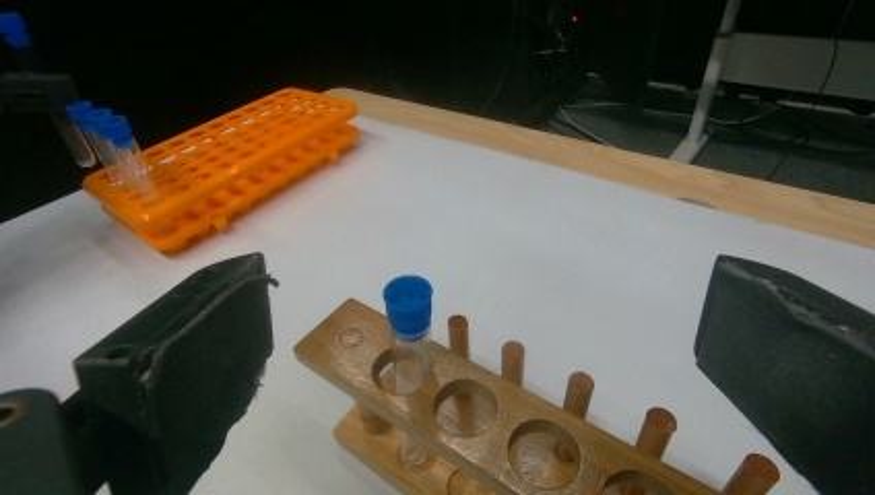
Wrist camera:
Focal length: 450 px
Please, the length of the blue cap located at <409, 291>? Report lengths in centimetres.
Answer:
Around 2.1 centimetres.
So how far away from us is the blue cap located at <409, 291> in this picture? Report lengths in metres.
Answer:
Around 0.151 metres.
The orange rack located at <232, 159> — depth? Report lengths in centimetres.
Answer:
Around 40.5 centimetres.
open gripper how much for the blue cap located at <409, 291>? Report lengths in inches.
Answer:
Around 0.5 inches.
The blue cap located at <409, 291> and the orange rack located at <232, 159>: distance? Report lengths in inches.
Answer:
Around 12.7 inches.
